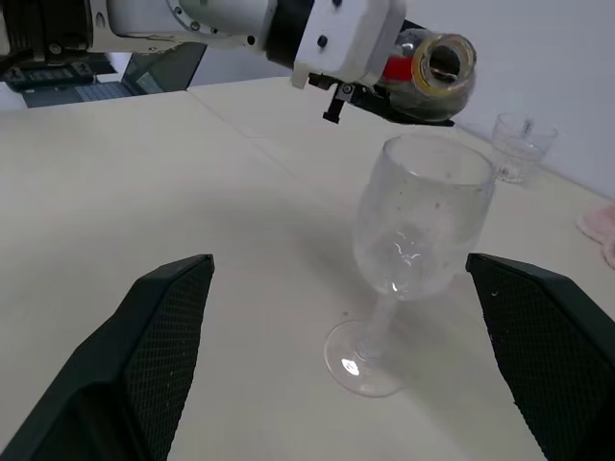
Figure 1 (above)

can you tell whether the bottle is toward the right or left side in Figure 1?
Right.
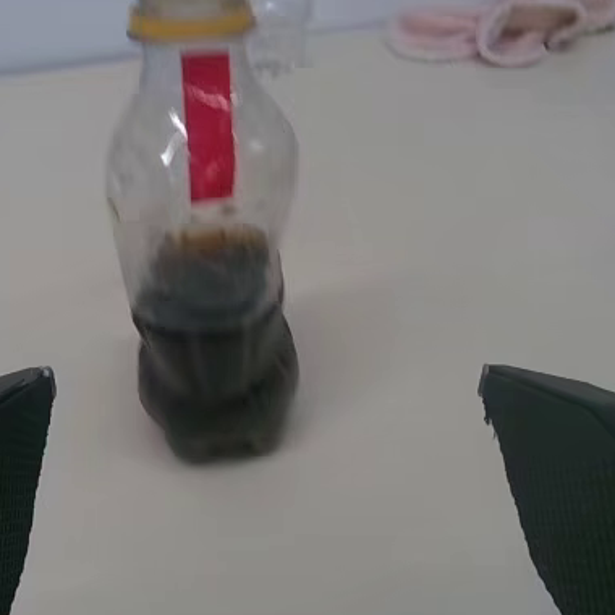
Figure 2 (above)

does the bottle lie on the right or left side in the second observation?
Left.
